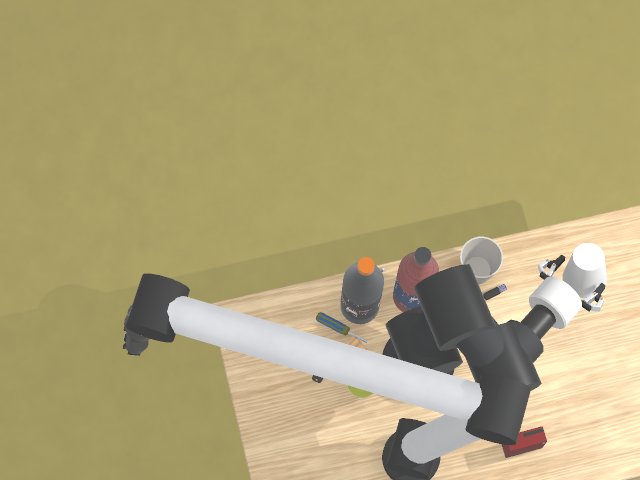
Q1. Which has the larger depth value, pixel 54,294 or the cup near 585,269?
A1. Pixel 54,294.

Q2. does the bottle near 361,291 exceed 2 metres in distance from the camera
A2. Yep.

Q3. Depth-wise, how much farther is pixel 377,204 than pixel 536,443? Round it.
A3. ~1.0 metres.

Q4. Is it the box near 526,442 or pixel 110,347 that's farther from the camera?
A4. Pixel 110,347.

